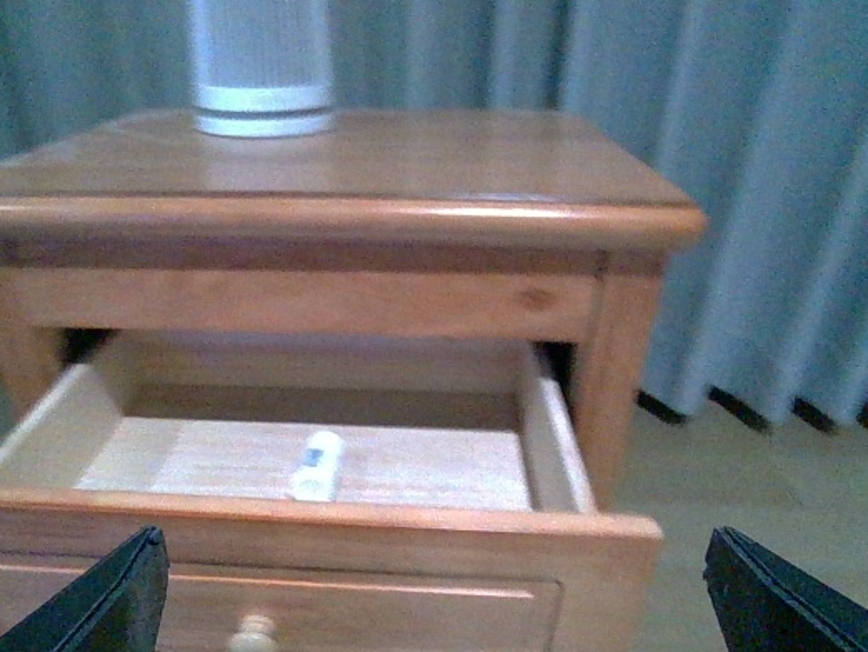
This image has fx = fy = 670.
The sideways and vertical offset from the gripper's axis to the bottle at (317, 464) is 0.053 m to the left and 0.207 m down.
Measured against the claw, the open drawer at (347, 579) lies left.
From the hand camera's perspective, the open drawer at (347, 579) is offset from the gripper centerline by 0.151 m down.
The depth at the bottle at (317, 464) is 0.476 m.
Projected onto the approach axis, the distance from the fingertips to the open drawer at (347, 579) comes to 0.146 m.
